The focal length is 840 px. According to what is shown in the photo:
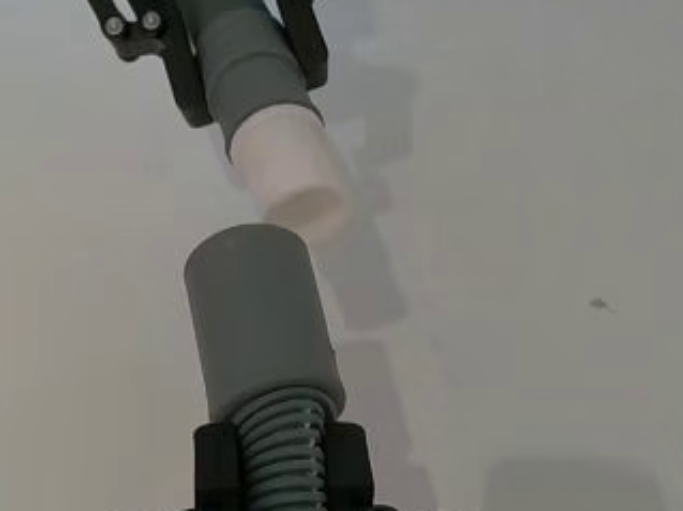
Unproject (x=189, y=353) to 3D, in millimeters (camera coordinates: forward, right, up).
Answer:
(261, -48, -31)

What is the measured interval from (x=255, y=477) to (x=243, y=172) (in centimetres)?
7.6

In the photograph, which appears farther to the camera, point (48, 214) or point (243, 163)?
point (48, 214)

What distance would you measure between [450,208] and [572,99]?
8.6cm

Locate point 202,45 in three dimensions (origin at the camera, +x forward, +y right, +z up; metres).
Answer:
(0.218, -0.036, 0.053)

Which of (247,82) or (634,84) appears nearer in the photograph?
(247,82)

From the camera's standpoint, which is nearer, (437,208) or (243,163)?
(243,163)

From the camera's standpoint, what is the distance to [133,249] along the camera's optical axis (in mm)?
288

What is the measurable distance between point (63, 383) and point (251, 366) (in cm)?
10.9

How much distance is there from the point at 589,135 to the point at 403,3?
0.116 metres

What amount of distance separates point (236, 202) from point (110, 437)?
104 mm

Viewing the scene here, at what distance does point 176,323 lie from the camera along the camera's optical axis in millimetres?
268

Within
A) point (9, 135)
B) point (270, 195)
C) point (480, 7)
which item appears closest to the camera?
point (270, 195)

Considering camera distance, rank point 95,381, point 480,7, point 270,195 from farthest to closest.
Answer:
point 480,7 → point 95,381 → point 270,195

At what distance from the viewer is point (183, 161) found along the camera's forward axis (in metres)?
0.320

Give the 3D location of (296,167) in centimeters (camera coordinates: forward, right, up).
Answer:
(19.0, -1.0, 1.9)

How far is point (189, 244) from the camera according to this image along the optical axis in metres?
0.292

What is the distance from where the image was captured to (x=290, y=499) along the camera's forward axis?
154 mm

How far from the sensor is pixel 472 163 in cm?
34.2

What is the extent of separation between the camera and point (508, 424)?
26.0 centimetres

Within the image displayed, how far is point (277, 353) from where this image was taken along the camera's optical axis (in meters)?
0.168

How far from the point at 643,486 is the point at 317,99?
0.664ft

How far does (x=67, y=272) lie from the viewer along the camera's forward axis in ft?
0.918
